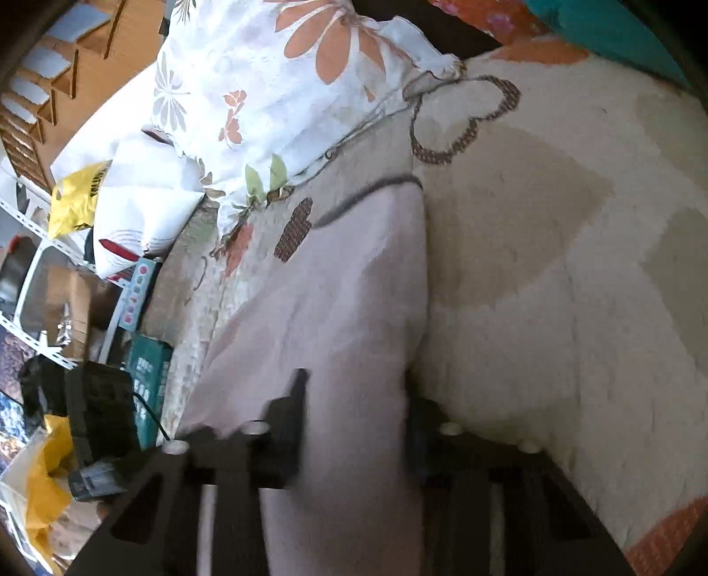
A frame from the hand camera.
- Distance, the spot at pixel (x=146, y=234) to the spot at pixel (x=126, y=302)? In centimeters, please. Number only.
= 19.8
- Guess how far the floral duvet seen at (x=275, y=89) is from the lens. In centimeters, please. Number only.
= 21.6
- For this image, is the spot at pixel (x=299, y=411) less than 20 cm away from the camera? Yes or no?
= Yes.
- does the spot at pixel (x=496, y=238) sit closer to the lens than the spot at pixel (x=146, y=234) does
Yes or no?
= Yes.
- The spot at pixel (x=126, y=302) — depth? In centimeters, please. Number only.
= 57.3
